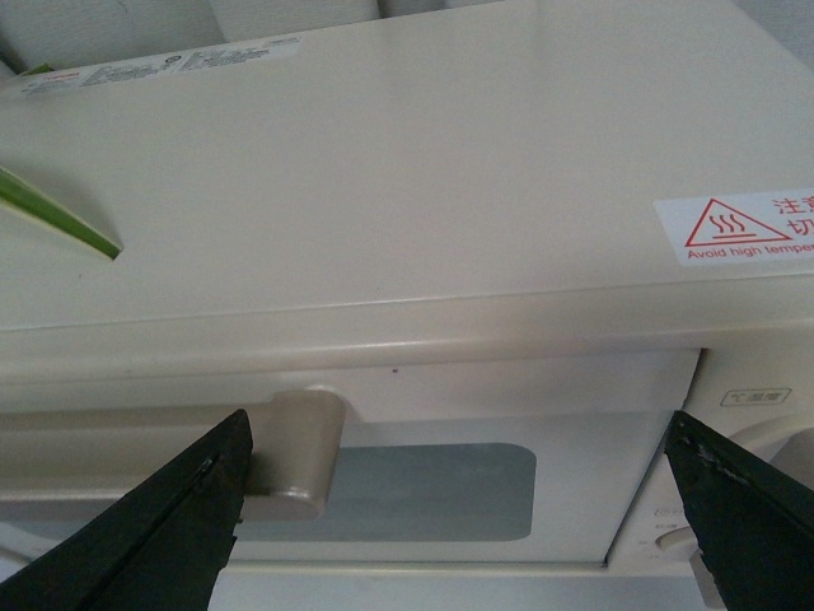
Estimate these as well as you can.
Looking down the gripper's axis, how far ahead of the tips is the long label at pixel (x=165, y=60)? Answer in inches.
7.9 inches.
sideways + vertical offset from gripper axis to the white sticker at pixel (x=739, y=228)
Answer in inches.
The gripper should go 2.6 inches right and 1.2 inches up.
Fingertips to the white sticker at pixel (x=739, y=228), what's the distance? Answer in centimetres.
Looks like 7.8 centimetres.
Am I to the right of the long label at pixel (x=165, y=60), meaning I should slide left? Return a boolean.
true
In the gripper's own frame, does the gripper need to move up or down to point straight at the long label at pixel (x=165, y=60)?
In gripper coordinates, pointing straight at the long label at pixel (x=165, y=60) requires the gripper to move up.
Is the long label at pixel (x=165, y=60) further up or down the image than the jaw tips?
In the image, the long label at pixel (x=165, y=60) appears further up.
